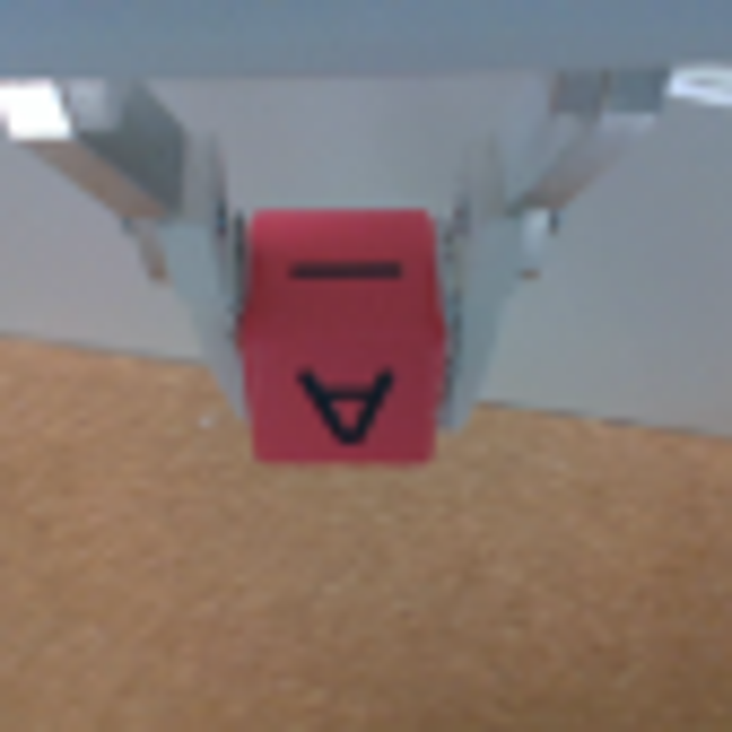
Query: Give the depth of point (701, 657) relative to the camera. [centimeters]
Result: Around 51.4 centimetres.
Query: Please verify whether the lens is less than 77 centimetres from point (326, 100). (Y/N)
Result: Y.
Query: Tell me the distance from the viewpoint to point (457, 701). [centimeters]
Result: Around 48.2 centimetres.
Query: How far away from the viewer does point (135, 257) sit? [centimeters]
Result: Around 51.4 centimetres.
